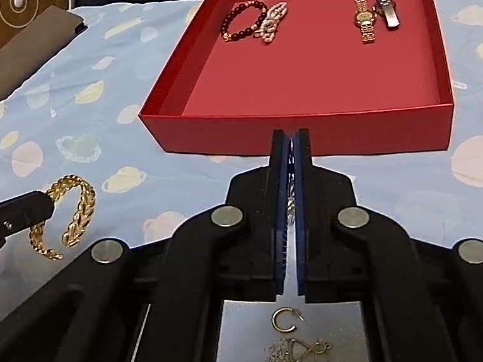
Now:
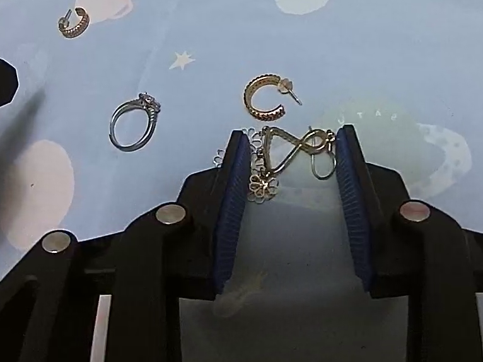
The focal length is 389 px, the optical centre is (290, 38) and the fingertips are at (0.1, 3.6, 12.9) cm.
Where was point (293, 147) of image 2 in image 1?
[306, 350]
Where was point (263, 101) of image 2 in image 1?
[284, 322]
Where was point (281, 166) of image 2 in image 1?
[299, 359]
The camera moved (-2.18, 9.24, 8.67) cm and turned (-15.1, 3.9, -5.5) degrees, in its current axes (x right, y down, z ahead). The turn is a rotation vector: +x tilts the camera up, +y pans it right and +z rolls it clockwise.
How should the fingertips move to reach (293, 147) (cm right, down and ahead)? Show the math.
In image 1: (306, 350)
Lens distortion: too large to triangulate
Depth by eye ≈ 12.8 cm
Right of the camera = (x − centre x) × depth / focal length = (293 − 290) × 12.8 / 389 = 0.1 cm
Down from the camera = (y − centre y) × depth / focal length = (147 − 38) × 12.8 / 389 = 3.6 cm
From the fingertips = (right, down, depth) − fingertips = (0.1, 3.6, 12.8) − (0.1, 3.6, 12.9) = (0.0, 0.0, -0.1) cm
Between the fingers? yes
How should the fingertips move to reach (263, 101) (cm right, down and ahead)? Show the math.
In image 1: (284, 322)
Lens distortion: too large to triangulate
Depth by eye ≈ 14.1 cm
Right of the camera = (x − centre x) × depth / focal length = (263 − 290) × 14.1 / 389 = -1.0 cm
Down from the camera = (y − centre y) × depth / focal length = (101 − 38) × 14.1 / 389 = 2.3 cm
From the fingertips = (right, down, depth) − fingertips = (-1.0, 2.3, 14.1) − (0.1, 3.6, 12.9) = (-1.1, -1.3, 1.2) cm
Between the fingers? maybe
